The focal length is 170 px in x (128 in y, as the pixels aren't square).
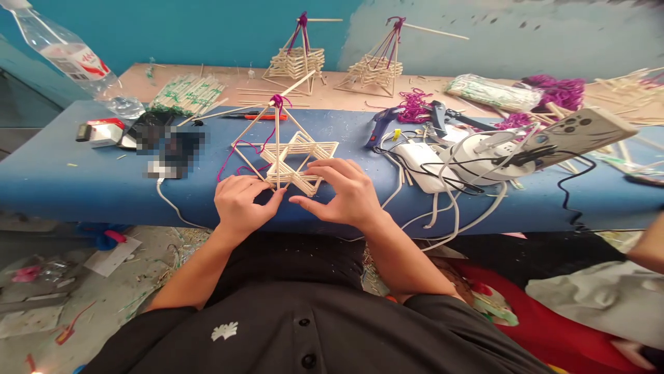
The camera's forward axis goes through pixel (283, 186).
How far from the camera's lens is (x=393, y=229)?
257 mm

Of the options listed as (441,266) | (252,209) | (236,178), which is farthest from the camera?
(441,266)

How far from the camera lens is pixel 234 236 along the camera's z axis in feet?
0.892

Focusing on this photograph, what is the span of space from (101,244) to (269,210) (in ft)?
5.041

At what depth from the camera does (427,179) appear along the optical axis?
320 mm

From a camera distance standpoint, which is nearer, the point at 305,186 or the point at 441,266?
the point at 305,186

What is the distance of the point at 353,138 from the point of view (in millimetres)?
406

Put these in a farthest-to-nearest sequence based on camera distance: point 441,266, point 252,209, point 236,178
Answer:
point 441,266
point 236,178
point 252,209

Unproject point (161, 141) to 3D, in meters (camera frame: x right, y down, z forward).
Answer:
(-0.269, -0.132, 0.366)

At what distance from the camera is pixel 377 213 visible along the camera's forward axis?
0.799 feet

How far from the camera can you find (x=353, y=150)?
1.261 feet

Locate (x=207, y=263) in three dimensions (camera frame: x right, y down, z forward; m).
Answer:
(-0.130, 0.173, 0.284)

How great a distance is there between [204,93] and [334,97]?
0.374 m

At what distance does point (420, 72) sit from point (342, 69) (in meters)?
0.275

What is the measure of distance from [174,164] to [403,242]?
1.505ft

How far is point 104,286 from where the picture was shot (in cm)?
98.8

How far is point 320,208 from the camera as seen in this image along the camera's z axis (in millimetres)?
236

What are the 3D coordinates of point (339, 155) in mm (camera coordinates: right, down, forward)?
(125, -95, 375)

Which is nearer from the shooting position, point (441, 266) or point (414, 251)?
point (414, 251)

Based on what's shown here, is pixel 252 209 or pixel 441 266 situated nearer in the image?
pixel 252 209

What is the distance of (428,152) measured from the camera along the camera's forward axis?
0.357m

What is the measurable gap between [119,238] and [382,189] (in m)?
1.413

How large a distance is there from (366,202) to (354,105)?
0.436 m
